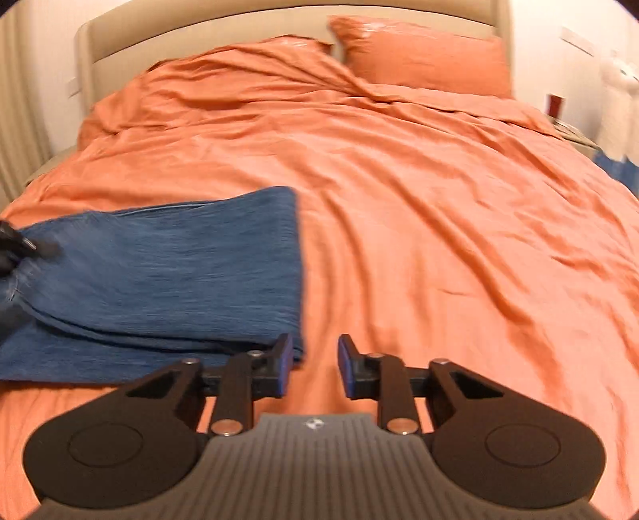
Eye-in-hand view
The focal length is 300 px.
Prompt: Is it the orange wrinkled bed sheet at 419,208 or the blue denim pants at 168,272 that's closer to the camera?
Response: I'd say the blue denim pants.

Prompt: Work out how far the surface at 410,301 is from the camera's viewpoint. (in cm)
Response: It's 23.2 cm away.

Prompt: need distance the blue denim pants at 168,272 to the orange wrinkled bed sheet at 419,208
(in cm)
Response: Estimated: 27.7 cm.

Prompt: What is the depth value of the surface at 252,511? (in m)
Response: 0.034 m, roughly.

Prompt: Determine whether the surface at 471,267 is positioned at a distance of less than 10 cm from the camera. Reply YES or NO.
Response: NO

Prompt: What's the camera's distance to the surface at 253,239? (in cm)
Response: Roughly 28.9 cm.

